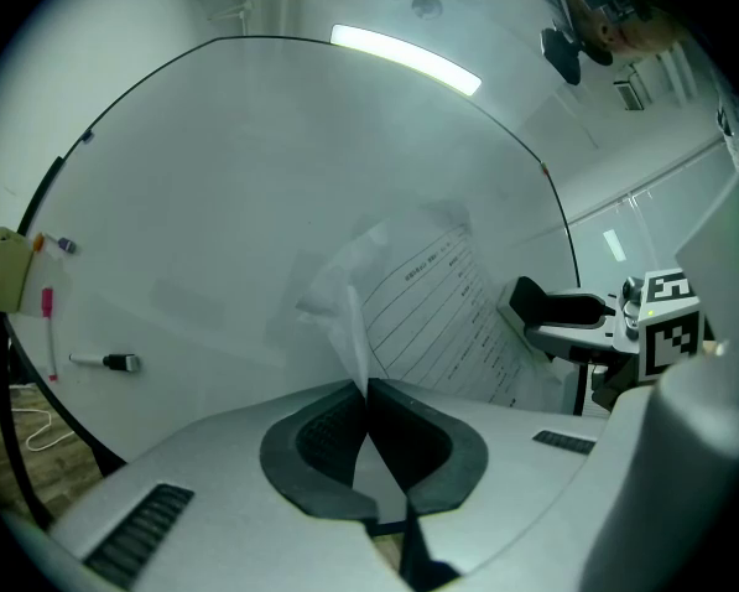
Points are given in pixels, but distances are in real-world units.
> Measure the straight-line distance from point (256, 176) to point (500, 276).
Straight line: 30.2 cm.
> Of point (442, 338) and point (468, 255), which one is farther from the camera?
Point (468, 255) is more distant.
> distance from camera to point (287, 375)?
About 13.0 cm from the camera.
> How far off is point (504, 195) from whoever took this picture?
Maybe 26.7 cm.
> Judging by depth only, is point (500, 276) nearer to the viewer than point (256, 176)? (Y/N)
N
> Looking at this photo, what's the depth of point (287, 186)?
Its depth is about 15.3 cm.
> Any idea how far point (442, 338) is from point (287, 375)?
Estimated: 13.7 cm.
